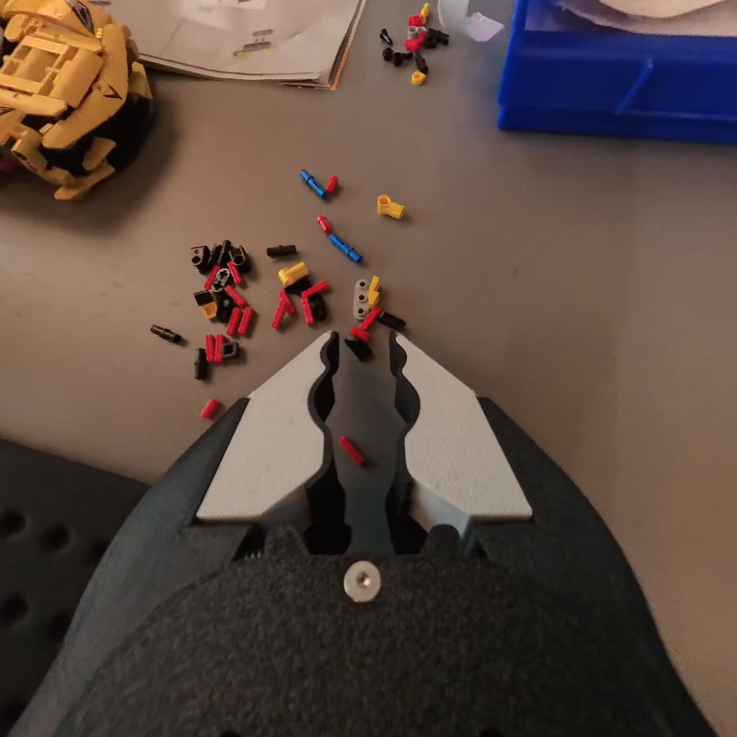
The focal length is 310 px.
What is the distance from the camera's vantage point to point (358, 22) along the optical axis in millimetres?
237

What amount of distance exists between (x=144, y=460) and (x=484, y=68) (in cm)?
32.3

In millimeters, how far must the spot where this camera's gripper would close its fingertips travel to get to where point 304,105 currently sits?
184

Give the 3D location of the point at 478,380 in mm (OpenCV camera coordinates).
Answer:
(54, 6, 153)

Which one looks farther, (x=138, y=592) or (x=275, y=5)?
(x=275, y=5)

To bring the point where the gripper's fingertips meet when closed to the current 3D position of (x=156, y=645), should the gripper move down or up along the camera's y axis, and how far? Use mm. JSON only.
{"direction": "down", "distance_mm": 54}

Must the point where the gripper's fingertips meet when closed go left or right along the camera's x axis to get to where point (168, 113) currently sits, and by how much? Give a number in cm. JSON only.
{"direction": "left", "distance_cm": 14.2}

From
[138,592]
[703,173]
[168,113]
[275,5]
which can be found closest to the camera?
[138,592]

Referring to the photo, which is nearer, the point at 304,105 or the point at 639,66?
the point at 639,66

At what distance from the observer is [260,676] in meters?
0.04

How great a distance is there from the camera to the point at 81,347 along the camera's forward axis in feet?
0.56

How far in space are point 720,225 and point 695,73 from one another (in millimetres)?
76

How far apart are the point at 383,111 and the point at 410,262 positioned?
0.12 meters

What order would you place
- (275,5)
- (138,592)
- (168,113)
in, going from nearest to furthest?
(138,592)
(168,113)
(275,5)

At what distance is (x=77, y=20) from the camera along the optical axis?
7.54 inches

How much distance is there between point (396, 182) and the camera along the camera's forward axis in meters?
0.19

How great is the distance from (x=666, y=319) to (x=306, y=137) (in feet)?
0.78

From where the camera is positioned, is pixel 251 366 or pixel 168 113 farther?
pixel 168 113

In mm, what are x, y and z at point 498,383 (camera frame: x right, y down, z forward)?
(64, 7, 152)

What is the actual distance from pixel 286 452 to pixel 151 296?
159 mm

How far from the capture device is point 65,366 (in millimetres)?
169

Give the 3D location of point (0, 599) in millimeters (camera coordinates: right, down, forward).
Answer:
(-140, 88, 117)

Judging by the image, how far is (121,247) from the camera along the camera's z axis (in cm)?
19.0

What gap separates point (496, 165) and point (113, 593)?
246 millimetres

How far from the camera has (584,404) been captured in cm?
14.7

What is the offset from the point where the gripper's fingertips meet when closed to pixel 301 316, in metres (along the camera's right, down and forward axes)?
(-0.036, -0.013, 0.017)

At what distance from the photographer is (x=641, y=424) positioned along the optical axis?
0.14m
